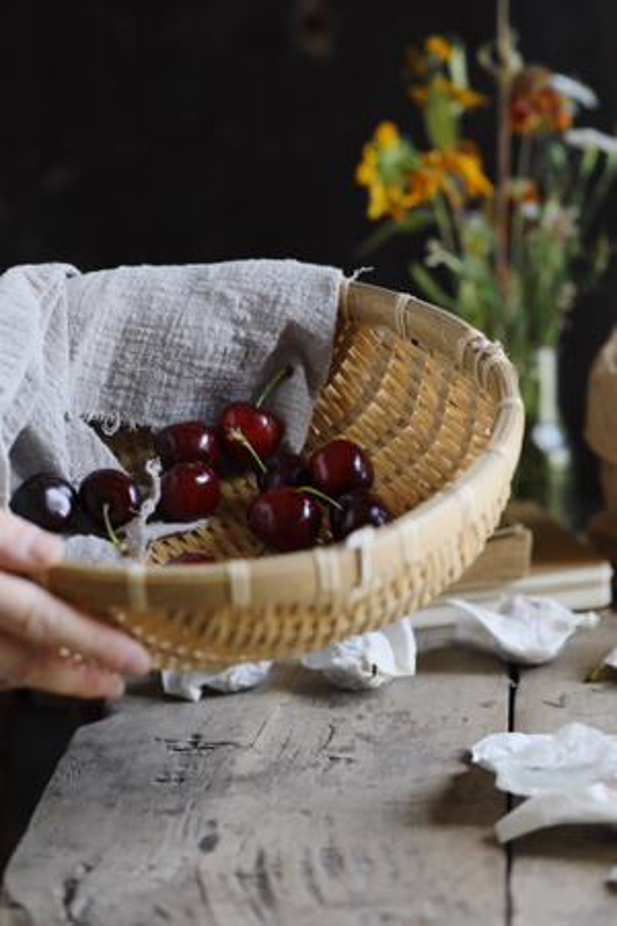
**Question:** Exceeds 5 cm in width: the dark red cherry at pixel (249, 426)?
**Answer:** no

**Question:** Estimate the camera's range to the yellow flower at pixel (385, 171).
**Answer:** 92 cm

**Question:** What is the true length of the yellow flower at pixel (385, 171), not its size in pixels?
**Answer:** 5 cm

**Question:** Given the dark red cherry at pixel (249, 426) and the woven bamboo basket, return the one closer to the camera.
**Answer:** the woven bamboo basket

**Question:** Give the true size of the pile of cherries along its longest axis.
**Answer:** 14 cm

